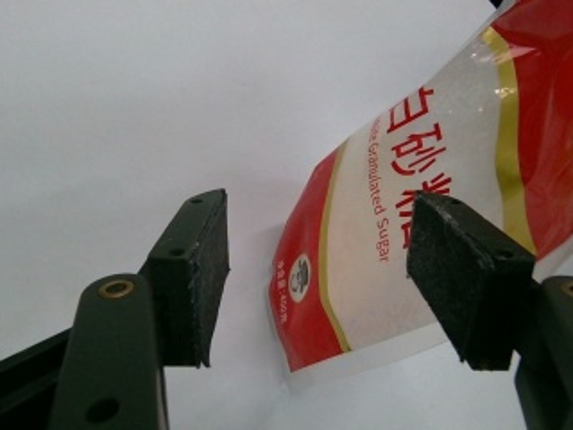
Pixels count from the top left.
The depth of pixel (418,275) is 99 millimetres.
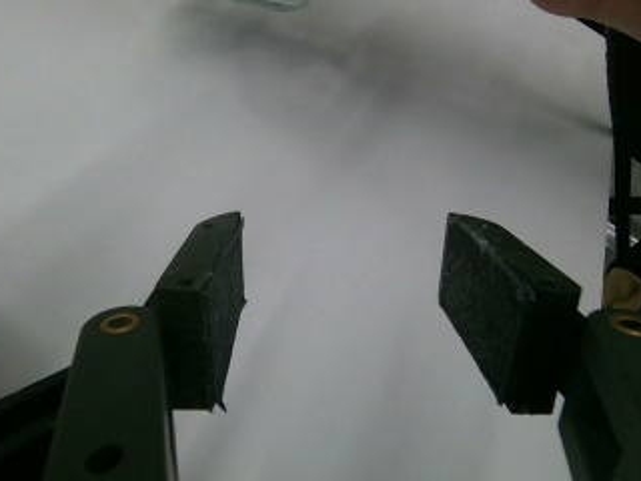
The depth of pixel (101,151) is 194 millimetres.
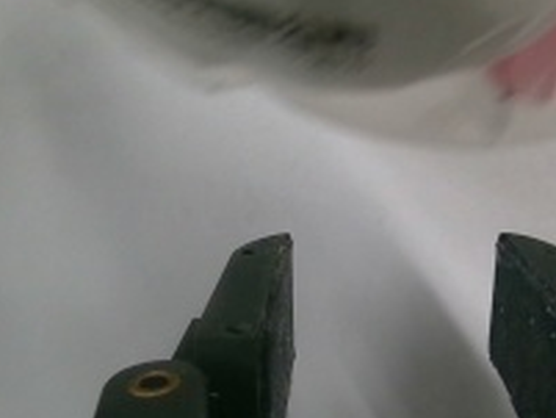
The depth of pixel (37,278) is 170 millimetres.
